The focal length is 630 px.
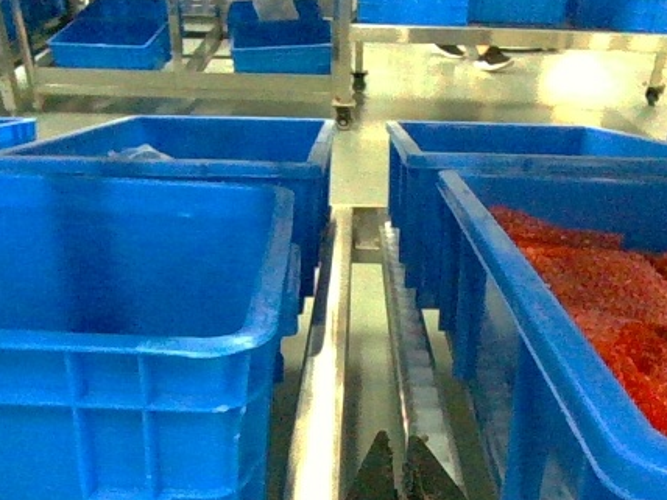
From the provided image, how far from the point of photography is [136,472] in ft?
0.84

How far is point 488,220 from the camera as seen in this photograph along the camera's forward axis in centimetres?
43.3

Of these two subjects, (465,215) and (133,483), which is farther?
(465,215)

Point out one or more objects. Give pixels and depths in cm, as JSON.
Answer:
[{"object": "box", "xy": [56, 387], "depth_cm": 23.9}]

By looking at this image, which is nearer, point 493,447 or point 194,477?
point 194,477

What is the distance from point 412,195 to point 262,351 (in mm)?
434

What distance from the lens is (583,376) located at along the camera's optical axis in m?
0.22

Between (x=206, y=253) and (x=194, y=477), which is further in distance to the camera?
(x=206, y=253)

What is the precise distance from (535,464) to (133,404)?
0.20 m

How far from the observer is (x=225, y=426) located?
0.834 feet

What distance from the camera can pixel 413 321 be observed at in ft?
2.24

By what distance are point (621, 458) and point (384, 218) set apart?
87.8 cm

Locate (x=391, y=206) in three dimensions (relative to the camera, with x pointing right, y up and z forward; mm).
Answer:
(85, 62, 923)

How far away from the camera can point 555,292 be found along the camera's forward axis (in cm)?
48.9

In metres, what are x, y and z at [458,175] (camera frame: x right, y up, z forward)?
(0.118, 0.069, 0.596)

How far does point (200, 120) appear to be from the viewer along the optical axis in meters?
1.04

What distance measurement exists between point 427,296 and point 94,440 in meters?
0.47

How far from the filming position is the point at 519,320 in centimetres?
28.7
